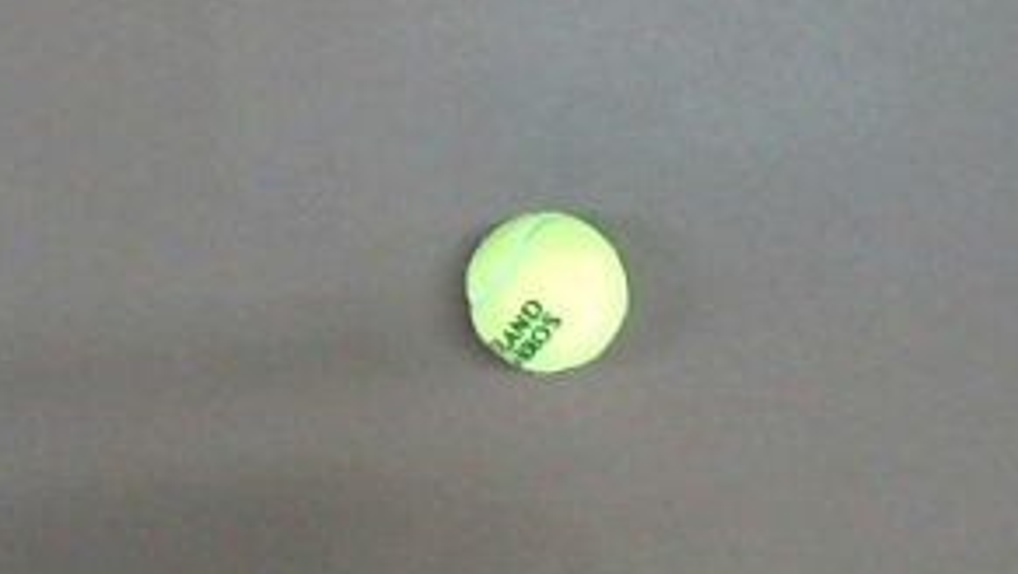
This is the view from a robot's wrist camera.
Operator: What distance separates the tennis ball located at [543, 281] from the camera (cm)?
Robot: Estimated at 55.5 centimeters.
Operator: Is the tennis ball located at [543, 281] more than 3.2 centimeters wide, edge to edge? Return a boolean.
Robot: True
